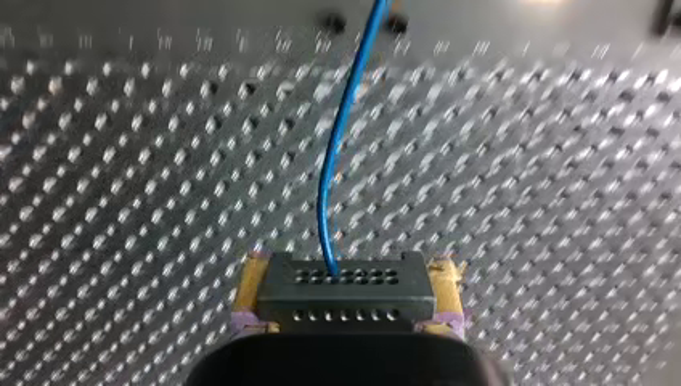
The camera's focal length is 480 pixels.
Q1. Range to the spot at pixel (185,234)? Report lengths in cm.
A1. 29.9

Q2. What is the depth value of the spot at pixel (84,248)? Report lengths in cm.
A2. 30.6

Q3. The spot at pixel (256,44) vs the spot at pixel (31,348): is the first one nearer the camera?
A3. Yes

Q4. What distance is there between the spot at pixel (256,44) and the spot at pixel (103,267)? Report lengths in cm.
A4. 17.7

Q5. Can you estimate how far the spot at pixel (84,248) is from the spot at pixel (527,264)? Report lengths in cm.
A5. 28.1

